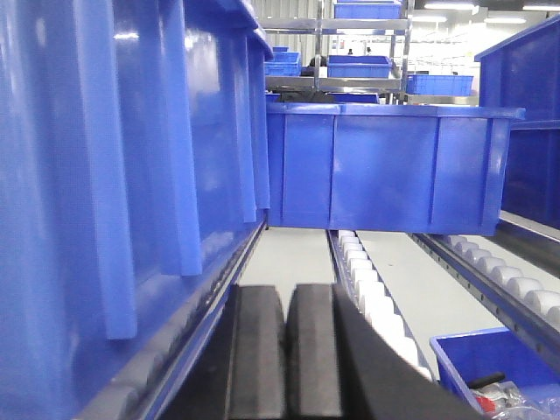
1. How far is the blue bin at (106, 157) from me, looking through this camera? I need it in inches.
6.8 in.
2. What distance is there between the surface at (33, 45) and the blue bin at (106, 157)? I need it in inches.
1.8 in.
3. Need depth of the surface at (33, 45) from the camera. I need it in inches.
6.1 in.
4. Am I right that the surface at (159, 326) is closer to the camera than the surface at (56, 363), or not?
Nope.
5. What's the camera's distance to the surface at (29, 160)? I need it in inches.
5.9 in.
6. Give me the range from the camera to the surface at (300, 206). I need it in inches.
24.1 in.
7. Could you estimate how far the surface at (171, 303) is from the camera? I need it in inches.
10.4 in.
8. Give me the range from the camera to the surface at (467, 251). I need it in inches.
21.4 in.
